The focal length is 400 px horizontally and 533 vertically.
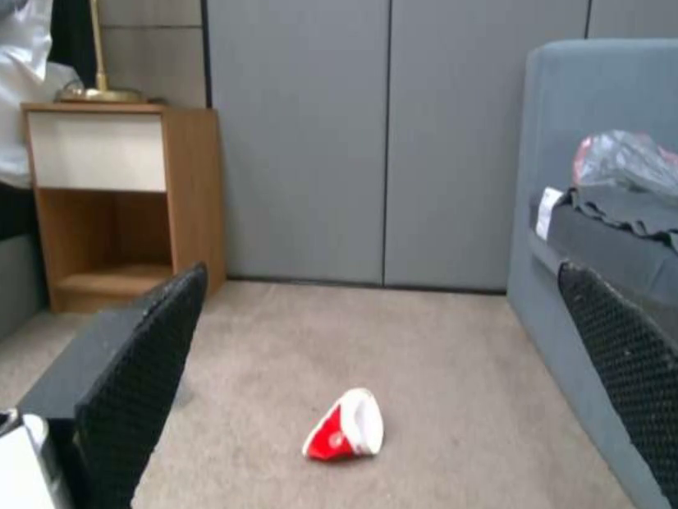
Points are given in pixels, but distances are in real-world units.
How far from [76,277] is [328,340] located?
75.4 cm

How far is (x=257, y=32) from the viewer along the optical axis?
1214mm

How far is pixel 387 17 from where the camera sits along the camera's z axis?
45.45 inches

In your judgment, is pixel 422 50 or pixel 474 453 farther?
pixel 422 50

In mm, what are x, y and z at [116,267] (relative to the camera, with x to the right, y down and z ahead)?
(-700, 31, 1265)

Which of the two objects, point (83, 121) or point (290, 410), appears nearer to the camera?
point (290, 410)

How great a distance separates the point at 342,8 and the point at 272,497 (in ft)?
3.28

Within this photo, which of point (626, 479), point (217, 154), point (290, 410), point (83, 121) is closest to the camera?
point (626, 479)

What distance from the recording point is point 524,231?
1031 mm

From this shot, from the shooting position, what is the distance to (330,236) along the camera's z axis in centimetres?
134.2

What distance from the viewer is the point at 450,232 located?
1279 mm

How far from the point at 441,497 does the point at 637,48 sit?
0.93m

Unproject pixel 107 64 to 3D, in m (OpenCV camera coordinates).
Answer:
(-0.740, -0.456, 1.296)

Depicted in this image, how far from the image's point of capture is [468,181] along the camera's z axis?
1229mm

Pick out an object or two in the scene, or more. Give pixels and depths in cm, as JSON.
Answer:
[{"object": "crushed red-and-white cup", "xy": [346, 437], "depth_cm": 65.3}]

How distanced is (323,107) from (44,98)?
2.460 ft

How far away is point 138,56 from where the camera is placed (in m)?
1.28

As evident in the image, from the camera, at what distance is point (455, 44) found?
3.742 feet
